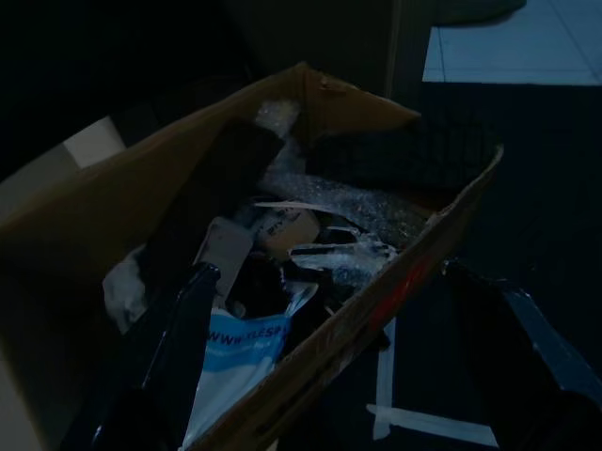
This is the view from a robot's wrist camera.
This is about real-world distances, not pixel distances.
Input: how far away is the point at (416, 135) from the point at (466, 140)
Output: approx. 0.056 m
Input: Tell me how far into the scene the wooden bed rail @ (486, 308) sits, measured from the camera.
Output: no wooden bed rail visible
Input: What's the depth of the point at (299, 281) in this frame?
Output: approx. 0.396 m
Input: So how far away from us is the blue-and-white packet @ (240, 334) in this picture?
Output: approx. 0.384 m
